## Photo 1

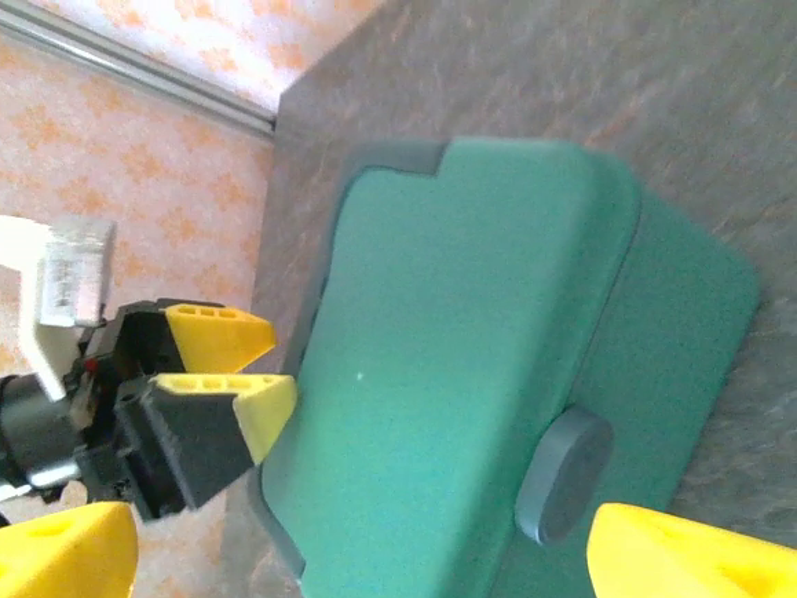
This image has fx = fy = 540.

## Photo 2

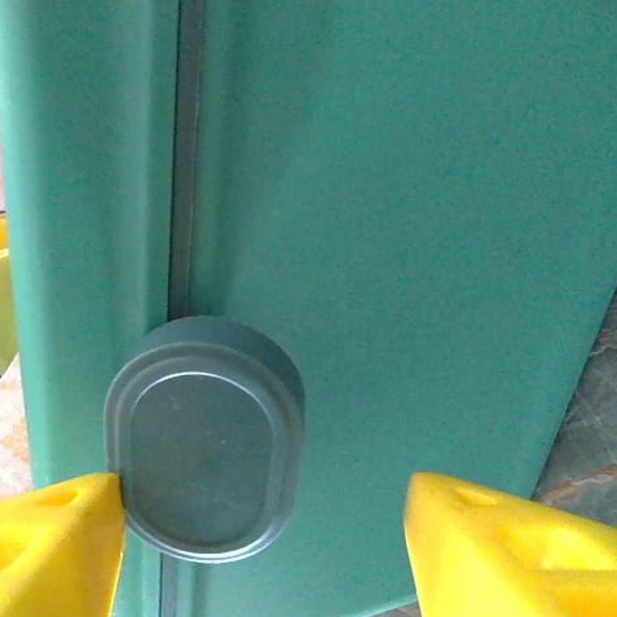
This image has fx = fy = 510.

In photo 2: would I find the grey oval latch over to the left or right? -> Left
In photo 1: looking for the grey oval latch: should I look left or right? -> Right
